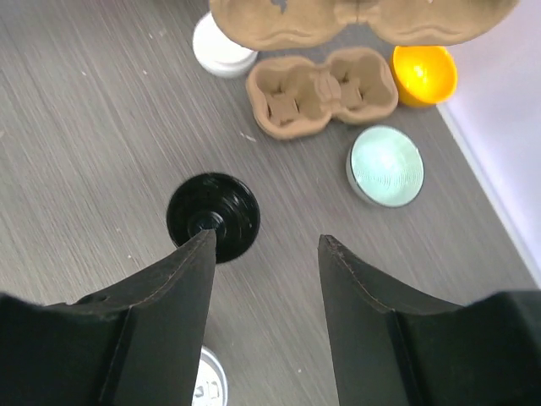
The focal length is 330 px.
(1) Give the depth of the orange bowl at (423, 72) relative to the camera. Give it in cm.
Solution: 52.5
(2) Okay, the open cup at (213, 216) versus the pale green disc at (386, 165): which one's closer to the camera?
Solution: open cup
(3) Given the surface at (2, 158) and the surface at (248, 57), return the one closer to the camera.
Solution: surface at (2, 158)
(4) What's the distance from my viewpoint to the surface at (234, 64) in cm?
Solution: 44.6
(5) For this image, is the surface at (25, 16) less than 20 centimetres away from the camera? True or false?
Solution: false
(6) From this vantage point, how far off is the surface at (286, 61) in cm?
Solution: 42.8
